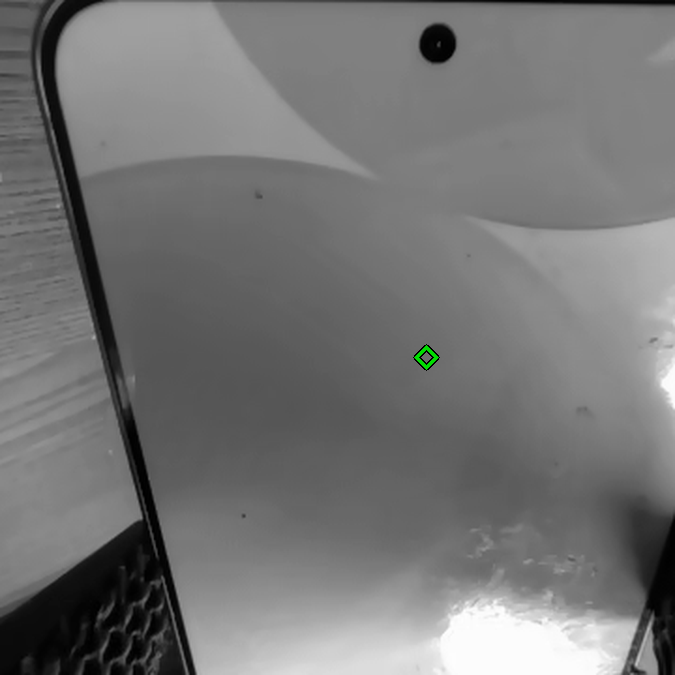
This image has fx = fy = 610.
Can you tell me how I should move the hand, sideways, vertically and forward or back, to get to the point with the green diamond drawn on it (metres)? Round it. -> Right by 0.01 metres, up by 0.04 metres, back by 0.01 metres.
